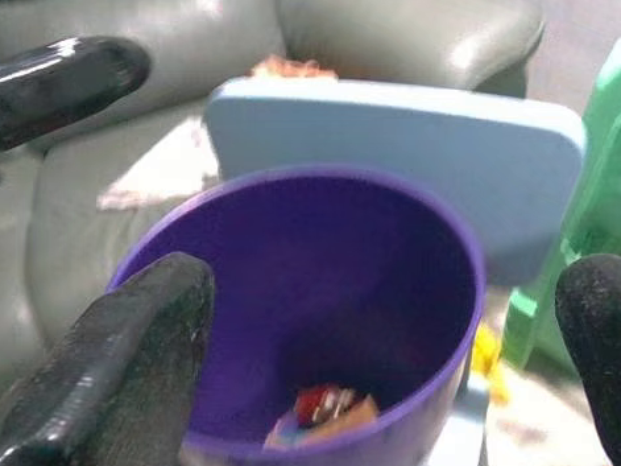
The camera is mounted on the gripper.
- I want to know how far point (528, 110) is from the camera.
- Roughly 442 millimetres from the viewpoint.
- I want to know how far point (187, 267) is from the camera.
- Roughly 95 millimetres from the viewpoint.
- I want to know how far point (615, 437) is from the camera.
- Roughly 78 millimetres from the viewpoint.
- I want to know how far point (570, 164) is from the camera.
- Roughly 433 millimetres from the viewpoint.
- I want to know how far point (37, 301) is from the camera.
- Roughly 669 millimetres from the viewpoint.
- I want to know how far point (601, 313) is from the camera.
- Roughly 81 millimetres from the viewpoint.
